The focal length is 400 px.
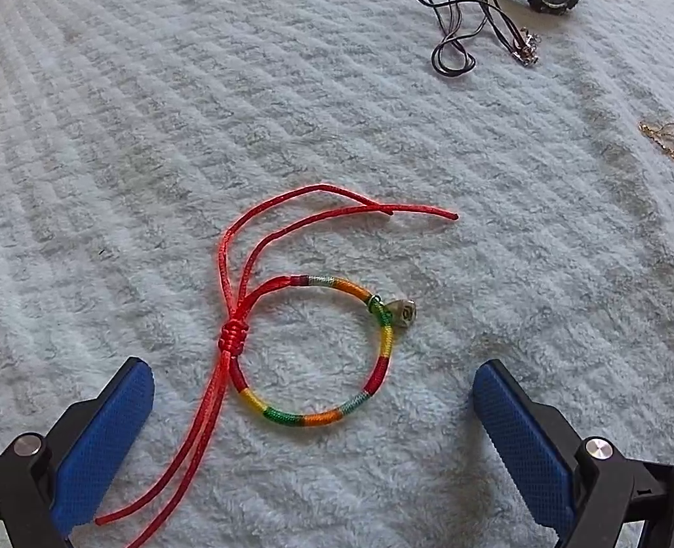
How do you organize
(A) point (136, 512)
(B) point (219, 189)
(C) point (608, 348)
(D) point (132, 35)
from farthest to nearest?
(D) point (132, 35)
(B) point (219, 189)
(C) point (608, 348)
(A) point (136, 512)

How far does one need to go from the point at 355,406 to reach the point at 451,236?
64 millimetres

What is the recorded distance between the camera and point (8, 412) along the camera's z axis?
0.333 feet

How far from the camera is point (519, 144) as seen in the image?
151mm

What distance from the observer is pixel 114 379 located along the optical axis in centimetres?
9.2

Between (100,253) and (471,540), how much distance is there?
0.513ft

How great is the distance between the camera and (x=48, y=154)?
15.3 cm

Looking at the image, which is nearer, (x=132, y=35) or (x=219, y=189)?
(x=219, y=189)

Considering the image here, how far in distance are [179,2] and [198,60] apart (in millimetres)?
85

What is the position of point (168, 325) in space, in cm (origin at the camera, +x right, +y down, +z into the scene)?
(-5.3, 1.7, 11.9)

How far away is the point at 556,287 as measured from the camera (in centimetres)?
12.4

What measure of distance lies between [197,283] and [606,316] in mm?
142

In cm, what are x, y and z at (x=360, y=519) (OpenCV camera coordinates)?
(0.7, 6.8, 9.6)

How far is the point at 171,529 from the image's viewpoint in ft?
0.302

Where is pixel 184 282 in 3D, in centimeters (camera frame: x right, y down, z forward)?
(-5.0, 0.3, 12.6)

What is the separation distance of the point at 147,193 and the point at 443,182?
11.3 cm

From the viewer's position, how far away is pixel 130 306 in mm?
122

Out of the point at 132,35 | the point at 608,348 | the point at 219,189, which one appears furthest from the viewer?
the point at 132,35

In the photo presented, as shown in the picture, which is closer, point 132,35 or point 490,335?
point 490,335

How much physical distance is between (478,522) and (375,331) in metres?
0.066

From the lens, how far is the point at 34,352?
0.112 metres

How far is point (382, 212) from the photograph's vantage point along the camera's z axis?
13.6cm
